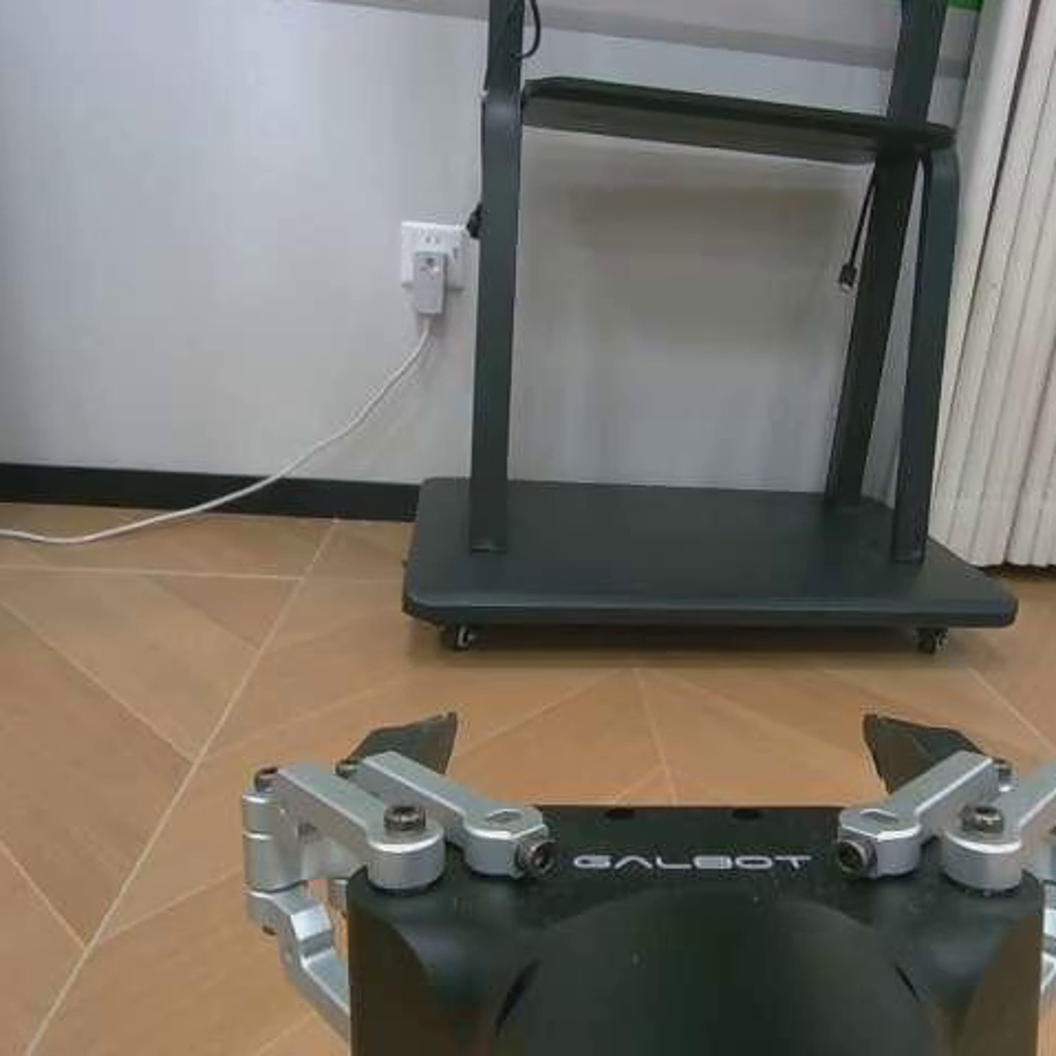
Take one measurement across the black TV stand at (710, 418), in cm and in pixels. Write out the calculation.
True span ~ 55.4 cm
Opposite edges: (710, 98), (710, 625)
Apparent span = 625 - 98 = 527 px
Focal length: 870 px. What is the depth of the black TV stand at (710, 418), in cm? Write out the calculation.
Distance from the camera = focal length * true span / apparent span = 870 * 55.4 / 527 = 91.5 cm
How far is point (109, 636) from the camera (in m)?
0.91
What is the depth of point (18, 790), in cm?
66.6
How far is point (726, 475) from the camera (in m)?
1.36
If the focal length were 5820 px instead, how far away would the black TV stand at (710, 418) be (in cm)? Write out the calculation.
Distance from the camera = focal length * true span / apparent span = 5820 * 55.4 / 527 = 611.8 cm
